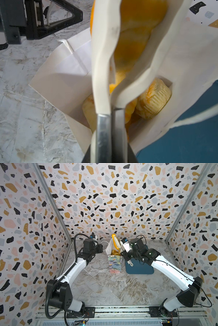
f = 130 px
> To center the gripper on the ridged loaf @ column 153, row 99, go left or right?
right
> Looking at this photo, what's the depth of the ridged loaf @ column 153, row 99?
roughly 206 mm
